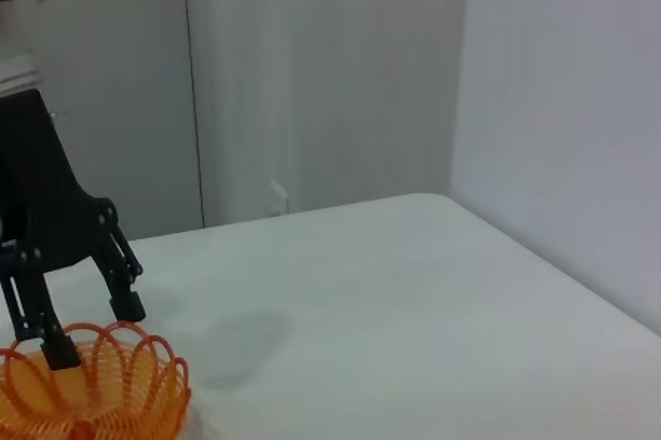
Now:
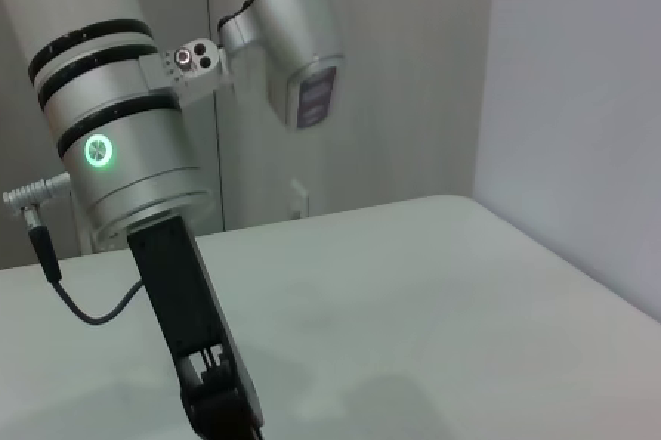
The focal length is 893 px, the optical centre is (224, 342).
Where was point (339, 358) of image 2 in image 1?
[311, 353]
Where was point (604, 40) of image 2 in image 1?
[575, 38]
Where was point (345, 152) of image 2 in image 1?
[323, 154]
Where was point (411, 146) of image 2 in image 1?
[388, 147]
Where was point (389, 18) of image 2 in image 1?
[366, 19]
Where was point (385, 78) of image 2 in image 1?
[362, 80]
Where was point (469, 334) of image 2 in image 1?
[441, 330]
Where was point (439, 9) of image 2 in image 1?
[415, 10]
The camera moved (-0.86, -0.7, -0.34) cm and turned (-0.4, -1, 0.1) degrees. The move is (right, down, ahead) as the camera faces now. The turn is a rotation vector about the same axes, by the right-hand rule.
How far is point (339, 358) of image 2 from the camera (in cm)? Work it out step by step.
Match in image 1: (311, 353)
Lens distortion: small
With the camera's turn undone = (311, 353) rotated by (0.4, 1, -0.1) degrees = (327, 347)
Parallax in x = 327 - 339 = -12 px
Pixels from centre = 327 - 224 = 103 px
Depth = (focal length * move right - pixels from centre * move ahead) / parallax = (893 * (-0.86) - 103 * (-0.34)) / (-12) = (-767.98 - (-35.02)) / (-12) = -732.96 / (-12) = 61.1 cm
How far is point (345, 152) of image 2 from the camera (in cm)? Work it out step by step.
Match in image 1: (323, 154)
Lens distortion: small
With the camera's turn undone = (323, 154) rotated by (0.4, 1, -0.1) degrees = (339, 147)
Parallax in x = 339 - 345 = -6 px, too small to triangulate
Estimated depth ~ 128.3 cm
